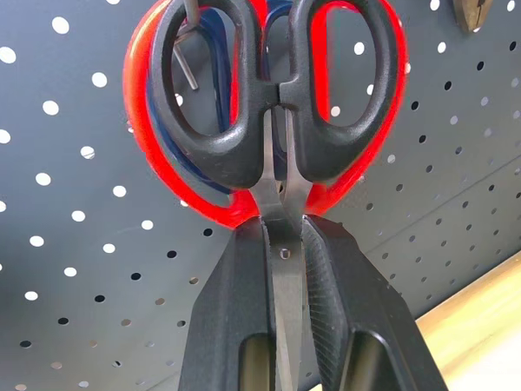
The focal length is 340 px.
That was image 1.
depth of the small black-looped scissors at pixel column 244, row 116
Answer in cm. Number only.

7.9

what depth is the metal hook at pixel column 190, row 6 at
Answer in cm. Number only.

7.4

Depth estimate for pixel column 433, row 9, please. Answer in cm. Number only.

17.3

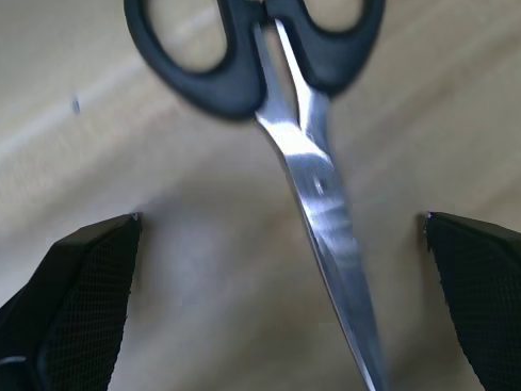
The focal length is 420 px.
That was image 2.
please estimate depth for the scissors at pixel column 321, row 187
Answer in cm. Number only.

10.9

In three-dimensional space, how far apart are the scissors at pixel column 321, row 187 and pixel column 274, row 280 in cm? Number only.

2.7

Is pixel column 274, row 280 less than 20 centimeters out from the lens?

yes

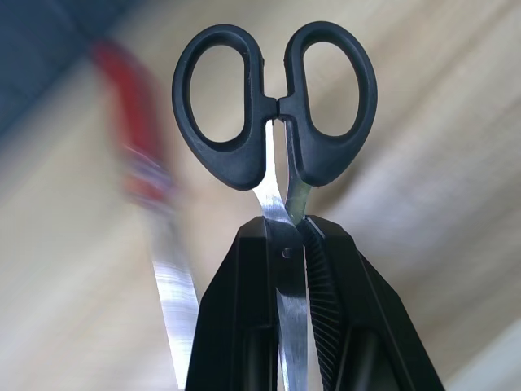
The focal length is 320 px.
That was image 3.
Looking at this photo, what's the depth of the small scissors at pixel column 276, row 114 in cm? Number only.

8.6

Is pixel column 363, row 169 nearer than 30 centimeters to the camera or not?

yes

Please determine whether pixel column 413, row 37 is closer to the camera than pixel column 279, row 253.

no

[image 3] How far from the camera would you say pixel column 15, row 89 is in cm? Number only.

17.8

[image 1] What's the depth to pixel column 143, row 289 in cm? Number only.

19.2

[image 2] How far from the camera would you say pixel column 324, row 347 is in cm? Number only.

10.9

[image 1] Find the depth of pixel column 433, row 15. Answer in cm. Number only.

17.5

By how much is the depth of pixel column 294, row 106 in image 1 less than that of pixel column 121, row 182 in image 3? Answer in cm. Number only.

11.8

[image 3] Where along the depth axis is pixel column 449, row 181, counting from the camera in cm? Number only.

14.5

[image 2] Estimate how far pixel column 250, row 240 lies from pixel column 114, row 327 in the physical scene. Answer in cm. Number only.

4.0

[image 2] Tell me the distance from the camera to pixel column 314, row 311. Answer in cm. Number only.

11.0

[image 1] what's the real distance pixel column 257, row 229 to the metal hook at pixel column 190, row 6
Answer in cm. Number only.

5.2

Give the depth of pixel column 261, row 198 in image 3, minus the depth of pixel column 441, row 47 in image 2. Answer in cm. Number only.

-2.4

